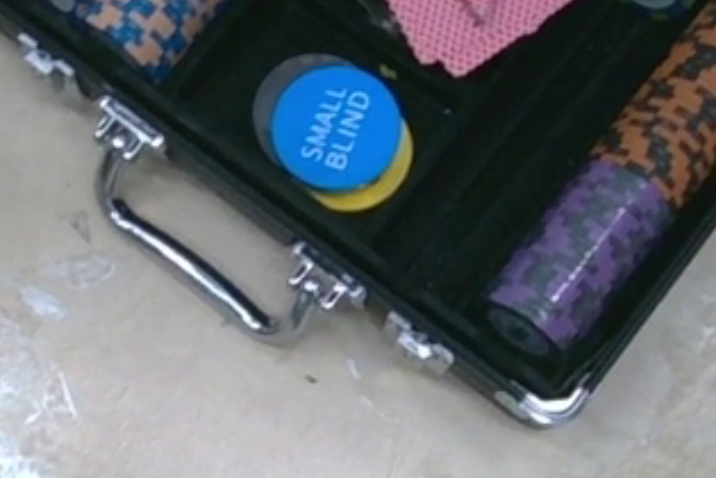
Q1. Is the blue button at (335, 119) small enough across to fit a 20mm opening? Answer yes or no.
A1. no

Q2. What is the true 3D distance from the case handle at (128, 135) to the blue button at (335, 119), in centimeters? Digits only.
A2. 8.0

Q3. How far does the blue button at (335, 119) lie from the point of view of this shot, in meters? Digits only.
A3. 0.382

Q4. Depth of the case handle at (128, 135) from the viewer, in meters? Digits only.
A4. 0.377

